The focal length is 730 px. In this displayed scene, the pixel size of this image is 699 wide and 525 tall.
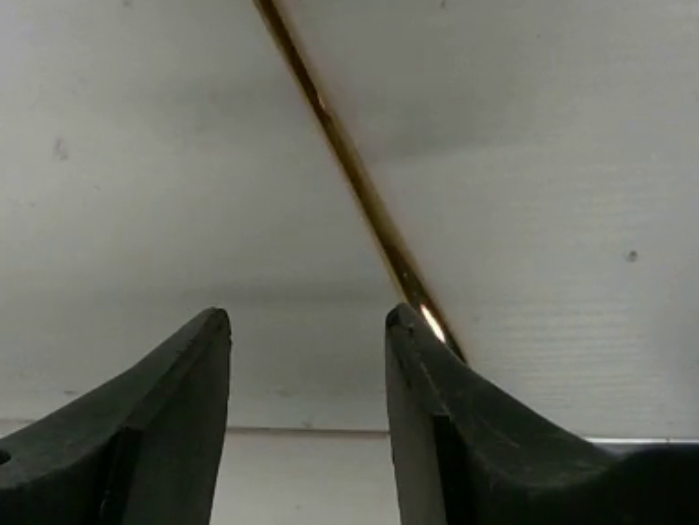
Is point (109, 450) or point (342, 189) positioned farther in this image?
point (342, 189)

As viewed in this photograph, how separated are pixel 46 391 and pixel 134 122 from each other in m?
0.13

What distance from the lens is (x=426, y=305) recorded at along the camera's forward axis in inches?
8.14

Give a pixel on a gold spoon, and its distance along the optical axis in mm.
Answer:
[290, 57], 163 mm

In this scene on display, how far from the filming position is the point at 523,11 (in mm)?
149

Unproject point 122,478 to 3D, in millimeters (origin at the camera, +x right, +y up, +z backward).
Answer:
(-23, -22, -75)

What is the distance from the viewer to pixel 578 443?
0.08m

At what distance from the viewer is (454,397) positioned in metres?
0.10

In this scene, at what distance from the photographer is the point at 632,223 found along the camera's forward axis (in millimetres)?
179

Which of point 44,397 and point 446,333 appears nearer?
point 446,333

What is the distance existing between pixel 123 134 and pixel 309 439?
125mm

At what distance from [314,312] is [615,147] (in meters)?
0.10

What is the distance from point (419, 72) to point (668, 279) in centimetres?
8.7

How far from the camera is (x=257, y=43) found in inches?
6.37

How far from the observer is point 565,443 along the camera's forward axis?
8.1 cm

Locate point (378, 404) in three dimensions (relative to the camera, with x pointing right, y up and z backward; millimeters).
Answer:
(10, -46, -241)

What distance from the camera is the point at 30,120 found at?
0.607 ft

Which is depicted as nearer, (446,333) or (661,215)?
(661,215)
